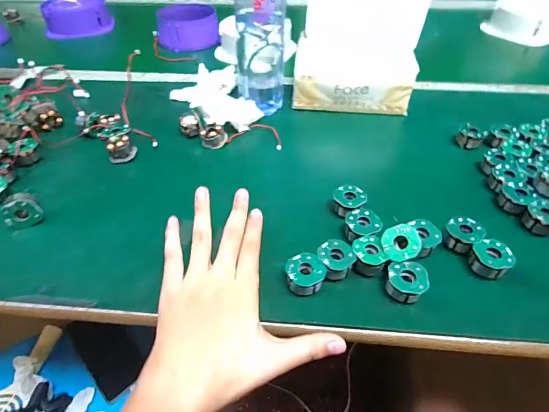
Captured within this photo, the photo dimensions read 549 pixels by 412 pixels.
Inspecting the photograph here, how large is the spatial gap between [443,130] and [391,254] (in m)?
0.258

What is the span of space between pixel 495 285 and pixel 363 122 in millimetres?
310

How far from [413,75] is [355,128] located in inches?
4.38

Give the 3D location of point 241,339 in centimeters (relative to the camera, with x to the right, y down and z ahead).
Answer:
(-2.3, 9.2, 23.9)

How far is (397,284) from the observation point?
0.908ft

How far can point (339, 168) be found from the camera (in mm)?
553

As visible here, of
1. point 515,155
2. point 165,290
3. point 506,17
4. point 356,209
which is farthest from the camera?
point 506,17

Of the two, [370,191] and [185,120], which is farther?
[370,191]

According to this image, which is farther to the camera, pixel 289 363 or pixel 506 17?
pixel 506 17

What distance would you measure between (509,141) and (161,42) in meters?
0.623

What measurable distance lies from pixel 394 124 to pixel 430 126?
0.052 m

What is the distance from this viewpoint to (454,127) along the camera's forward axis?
1.507 feet

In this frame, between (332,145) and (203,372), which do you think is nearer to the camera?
(203,372)

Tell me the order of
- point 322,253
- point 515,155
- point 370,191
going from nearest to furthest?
point 322,253, point 515,155, point 370,191

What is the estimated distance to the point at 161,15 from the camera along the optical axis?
67.7 centimetres

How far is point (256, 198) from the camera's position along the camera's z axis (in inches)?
22.01

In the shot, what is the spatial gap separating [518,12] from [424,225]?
2.173 feet

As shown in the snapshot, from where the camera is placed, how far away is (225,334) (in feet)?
0.781

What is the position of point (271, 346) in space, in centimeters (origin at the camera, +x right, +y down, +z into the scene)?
(-0.2, 9.8, 24.2)

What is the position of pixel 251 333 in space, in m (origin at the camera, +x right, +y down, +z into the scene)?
(-0.016, 0.090, 0.244)

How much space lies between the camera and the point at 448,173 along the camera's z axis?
1.522 feet

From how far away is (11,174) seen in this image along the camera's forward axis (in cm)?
39.9

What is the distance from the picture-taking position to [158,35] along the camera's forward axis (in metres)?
0.693
